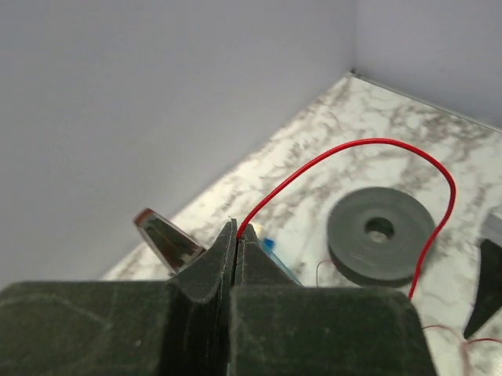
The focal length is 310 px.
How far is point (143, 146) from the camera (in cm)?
63.8
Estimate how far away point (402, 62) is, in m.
0.857
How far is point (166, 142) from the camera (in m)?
0.672
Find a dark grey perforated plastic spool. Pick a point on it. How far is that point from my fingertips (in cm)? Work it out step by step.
Where the fingertips would meet: at (239, 230), depth ≈ 14.9 cm
Dark grey perforated plastic spool: at (372, 215), depth ≈ 60.9 cm
Ahead = object depth − fingertip depth = 60.9 − 14.9 = 46.0 cm
Right of the fingertips ≈ 24.3 cm
Down from the fingertips ≈ 2.9 cm
Total distance = √(ahead² + right² + down²) = √(46.0² + 24.3² + 2.9²) = 52.1 cm
